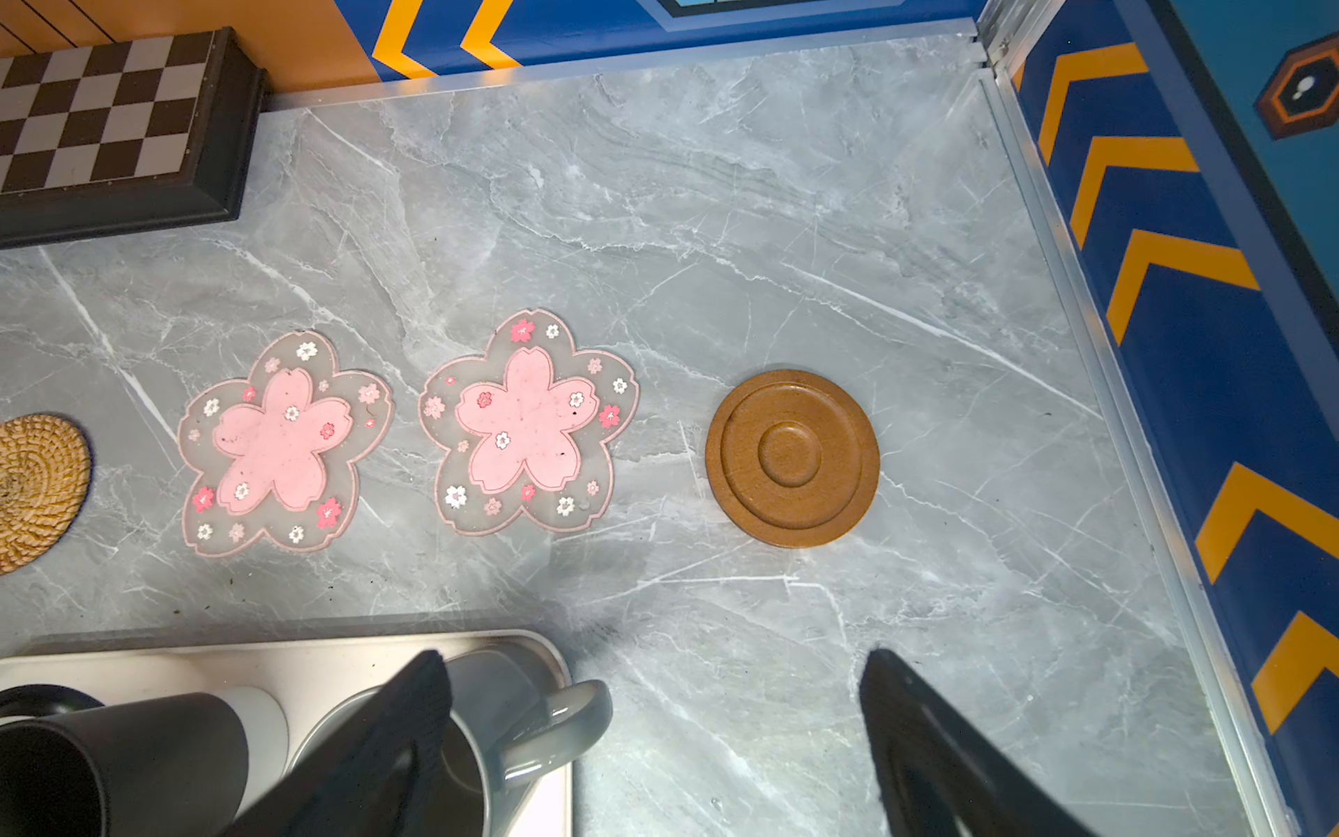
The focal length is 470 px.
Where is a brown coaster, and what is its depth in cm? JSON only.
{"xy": [792, 446], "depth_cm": 30.8}
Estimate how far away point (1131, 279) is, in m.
0.355
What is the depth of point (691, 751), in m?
0.268
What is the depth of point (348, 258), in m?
0.376
